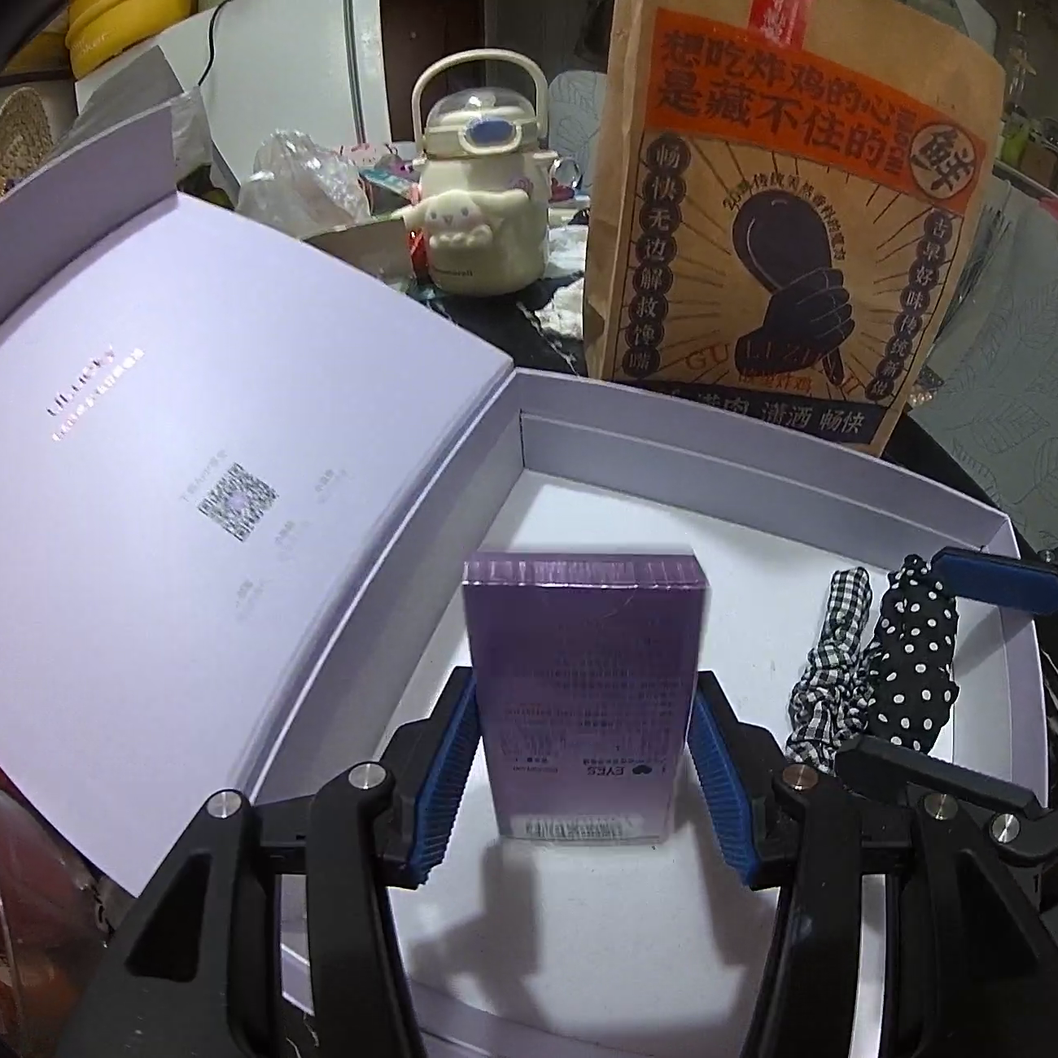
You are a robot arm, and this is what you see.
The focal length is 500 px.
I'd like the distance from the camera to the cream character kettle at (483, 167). I'd estimate 24.9 centimetres.
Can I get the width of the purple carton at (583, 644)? Maybe 4.9 centimetres.
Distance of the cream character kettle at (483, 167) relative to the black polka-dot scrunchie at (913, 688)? About 35.7 centimetres apart.
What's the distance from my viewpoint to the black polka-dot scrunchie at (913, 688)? 12.6 centimetres, roughly.
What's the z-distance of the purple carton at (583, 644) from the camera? Roughly 10.5 centimetres from the viewpoint.
